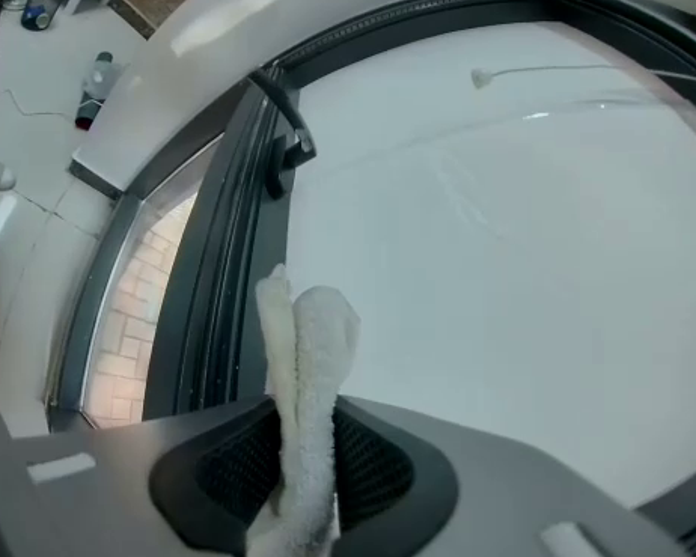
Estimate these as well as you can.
camera to the point at x=240, y=82 distance pls
(Unit: cm) No need to be exact.
45
Depth check: which is nearer the camera, the point at x=170, y=188 or the point at x=228, y=423?
point at x=228, y=423
In three-dimensional space, how far apart are the point at x=180, y=157 and the point at x=228, y=423? (Unit: cm) No need to be exact.
87
Is the point at x=189, y=104 more remote from the camera than the point at x=354, y=389? Answer yes or no.
yes
what's the real distance the point at x=240, y=82 to the point at x=189, y=104
(Unit: cm) No need to be exact.
17
What is the distance between the camera and the point at x=180, y=157? (Unit: cm) No need to be exact.
59
Between the point at x=122, y=145 and the point at x=354, y=389, what's the distance? (Unit: cm) No need to be exact.
98
